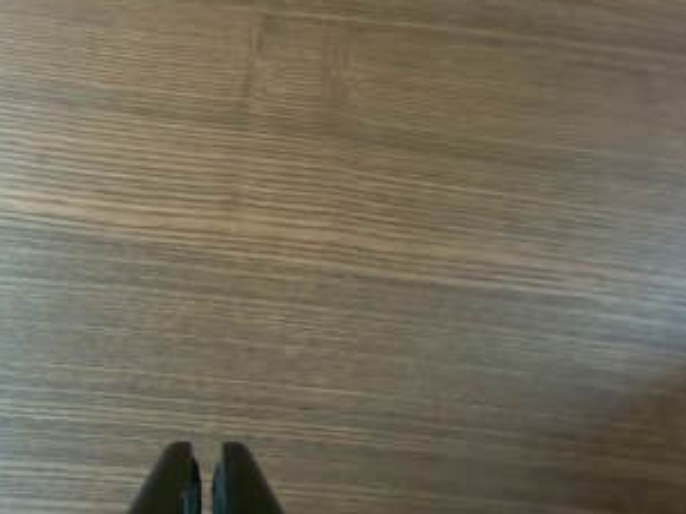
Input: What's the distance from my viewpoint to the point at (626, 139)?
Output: roughly 33.0 cm
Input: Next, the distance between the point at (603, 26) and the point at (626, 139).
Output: roughly 5.1 cm
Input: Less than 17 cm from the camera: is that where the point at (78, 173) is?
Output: no
